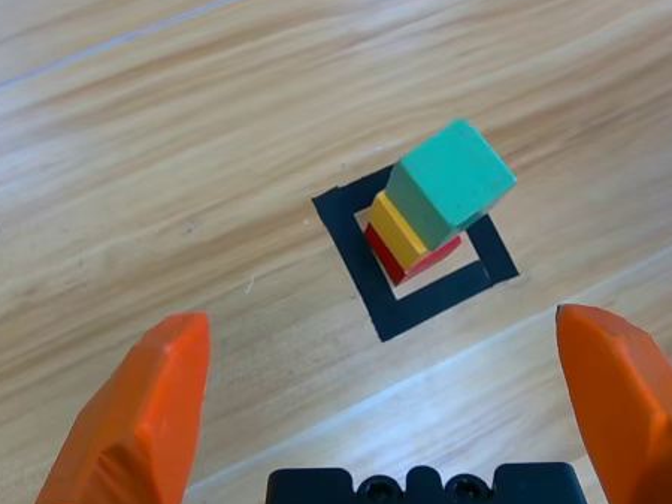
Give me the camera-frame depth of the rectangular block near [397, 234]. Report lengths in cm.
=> Roughly 30.7 cm.
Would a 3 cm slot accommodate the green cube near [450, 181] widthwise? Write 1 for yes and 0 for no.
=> 0
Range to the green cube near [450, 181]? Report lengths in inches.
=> I'd say 10.4 in.
